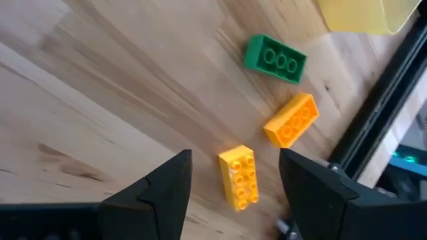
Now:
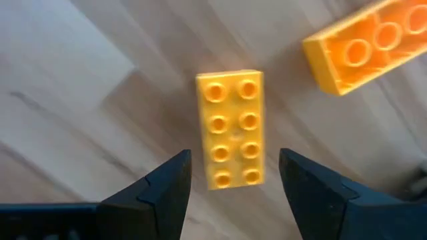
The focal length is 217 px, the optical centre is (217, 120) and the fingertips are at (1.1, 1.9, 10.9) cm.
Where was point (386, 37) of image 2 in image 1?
[296, 122]
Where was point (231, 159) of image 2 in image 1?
[245, 193]
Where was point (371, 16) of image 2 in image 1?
[291, 117]
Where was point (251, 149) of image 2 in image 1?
[253, 186]
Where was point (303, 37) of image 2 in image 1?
[262, 124]
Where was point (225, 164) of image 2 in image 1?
[243, 196]
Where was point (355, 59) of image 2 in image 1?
[287, 134]
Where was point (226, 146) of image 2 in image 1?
[243, 189]
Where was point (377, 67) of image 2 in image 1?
[295, 135]
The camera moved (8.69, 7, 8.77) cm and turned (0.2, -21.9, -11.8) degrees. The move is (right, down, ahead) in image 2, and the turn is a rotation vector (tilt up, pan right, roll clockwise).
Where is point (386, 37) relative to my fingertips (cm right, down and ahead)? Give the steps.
In image 1: (296, 122)
Lens distortion: small
Without the rotation = (296, 122) rotated by (-0.2, 21.9, 11.8) degrees = (408, 154)
Disparity in y = 154 - 37 = 117 px
Pixels from centre = 154 - 120 = 34 px
Depth = (focal length × move down - pixels from centre × move ahead) / disparity = (217 × 7 - 34 × 8.77) / 117 = (1519 - 298.18) / 117 = 1220.82 / 117 = 10.4 cm
Right of the camera = (x - centre x) × depth / focal length = (386 - 217) × 10.4 / 217 = 8.1 cm
Down from the camera = (y - centre y) × depth / focal length = (37 - 120) × 10.4 / 217 = -4.0 cm
Offset = (right, down, depth) - fingertips = (8.1, -4.0, 10.4) - (1.1, 1.9, 10.9) = (7.0, -5.9, -0.5) cm
Between the fingers? no
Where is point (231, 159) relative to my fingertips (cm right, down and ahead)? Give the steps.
In image 1: (245, 193)
Lens distortion: small
Without the rotation = (245, 193) rotated by (-0.2, 21.9, 11.8) degrees = (319, 217)
Disparity in x = 319 - 231 = 88 px
Pixels from centre = 319 - 217 = 102 px
Depth = (focal length × move right - pixels from centre × move ahead) / disparity = (217 × 8.69 - 102 × 8.77) / 88 = (1885.73 - 894.54) / 88 = 991.19 / 88 = 11.3 cm
Right of the camera = (x - centre x) × depth / focal length = (231 - 217) × 11.3 / 217 = 0.7 cm
Down from the camera = (y - centre y) × depth / focal length = (159 - 120) × 11.3 / 217 = 2.0 cm
Offset = (right, down, depth) - fingertips = (0.7, 2.0, 11.3) - (1.1, 1.9, 10.9) = (-0.4, 0.1, 0.4) cm
Between the fingers? yes
